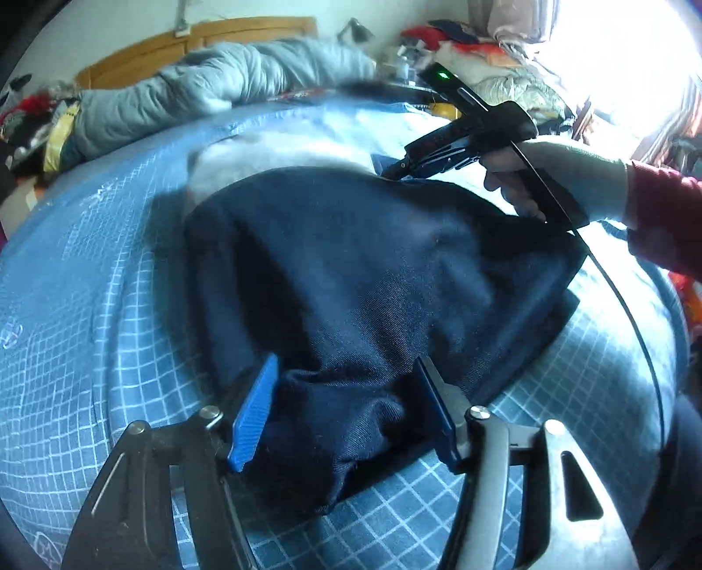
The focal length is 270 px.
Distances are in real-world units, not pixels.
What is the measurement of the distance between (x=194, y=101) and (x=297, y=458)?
108.9 centimetres

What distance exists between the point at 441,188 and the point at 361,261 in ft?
0.33

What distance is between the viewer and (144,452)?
4.8 cm

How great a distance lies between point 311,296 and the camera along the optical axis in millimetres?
114

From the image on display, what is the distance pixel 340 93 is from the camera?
1032 millimetres

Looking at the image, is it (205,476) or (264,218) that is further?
(264,218)

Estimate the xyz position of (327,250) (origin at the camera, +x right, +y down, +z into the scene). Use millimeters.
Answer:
(-11, -20, 132)

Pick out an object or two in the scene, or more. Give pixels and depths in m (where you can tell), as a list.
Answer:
- blue checked bed (88, 307)
- navy garment (373, 272): 0.129 m

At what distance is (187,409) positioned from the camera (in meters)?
0.11

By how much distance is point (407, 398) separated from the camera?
0.328 feet

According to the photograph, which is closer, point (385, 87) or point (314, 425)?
point (314, 425)

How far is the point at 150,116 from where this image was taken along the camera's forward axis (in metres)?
0.62

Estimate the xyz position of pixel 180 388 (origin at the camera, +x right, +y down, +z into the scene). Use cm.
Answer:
(-9.1, 5.2, 11.7)

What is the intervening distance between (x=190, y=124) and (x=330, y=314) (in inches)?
37.83

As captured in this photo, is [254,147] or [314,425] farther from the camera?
[254,147]

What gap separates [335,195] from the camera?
0.518 ft

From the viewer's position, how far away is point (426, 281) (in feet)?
0.44

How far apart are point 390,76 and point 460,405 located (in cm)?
177.8
